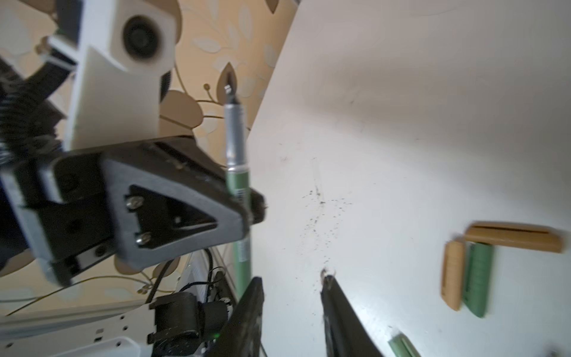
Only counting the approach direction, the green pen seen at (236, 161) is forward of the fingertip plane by 0.03 m.
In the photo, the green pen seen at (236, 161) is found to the left of the gripper.
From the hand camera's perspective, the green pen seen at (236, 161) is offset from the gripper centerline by 0.05 m up.
